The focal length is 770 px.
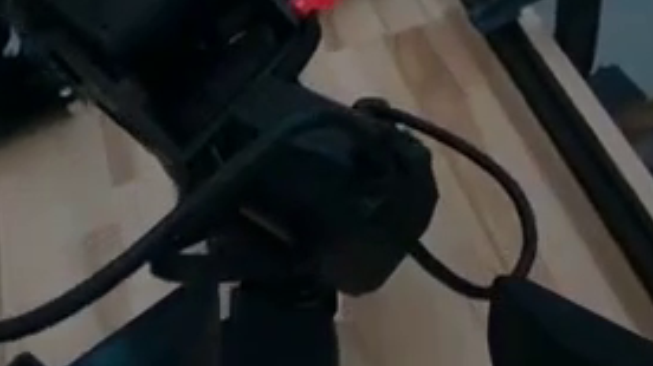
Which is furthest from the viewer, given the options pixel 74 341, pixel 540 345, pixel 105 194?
pixel 105 194

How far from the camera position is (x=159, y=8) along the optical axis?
0.850 ft

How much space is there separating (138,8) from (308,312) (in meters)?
0.168

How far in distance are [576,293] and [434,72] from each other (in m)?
0.191

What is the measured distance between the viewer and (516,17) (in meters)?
0.554

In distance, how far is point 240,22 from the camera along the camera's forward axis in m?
0.295

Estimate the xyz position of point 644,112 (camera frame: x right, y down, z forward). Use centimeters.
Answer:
(27.2, -6.1, 67.8)

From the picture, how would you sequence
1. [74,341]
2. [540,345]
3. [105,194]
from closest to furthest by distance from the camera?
[540,345], [74,341], [105,194]

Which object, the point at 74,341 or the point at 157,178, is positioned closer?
the point at 74,341

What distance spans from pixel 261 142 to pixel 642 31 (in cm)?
149.7

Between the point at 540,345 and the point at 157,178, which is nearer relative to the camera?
the point at 540,345

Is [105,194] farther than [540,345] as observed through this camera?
Yes

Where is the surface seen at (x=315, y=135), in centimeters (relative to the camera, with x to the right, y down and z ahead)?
(-0.4, -1.6, 26.0)

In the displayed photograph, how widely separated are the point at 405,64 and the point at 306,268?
1.028ft

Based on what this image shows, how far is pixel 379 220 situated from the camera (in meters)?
0.281

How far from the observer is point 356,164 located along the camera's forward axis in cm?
26.7

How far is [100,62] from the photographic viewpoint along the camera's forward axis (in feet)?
0.860

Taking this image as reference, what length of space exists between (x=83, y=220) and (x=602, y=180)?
349mm

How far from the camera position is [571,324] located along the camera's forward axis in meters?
0.091

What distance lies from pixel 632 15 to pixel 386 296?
1.329 metres

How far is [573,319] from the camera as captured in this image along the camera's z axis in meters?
0.092

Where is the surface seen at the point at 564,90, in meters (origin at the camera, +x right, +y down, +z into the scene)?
(0.156, -0.061, 0.520)

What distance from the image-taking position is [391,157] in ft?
0.915
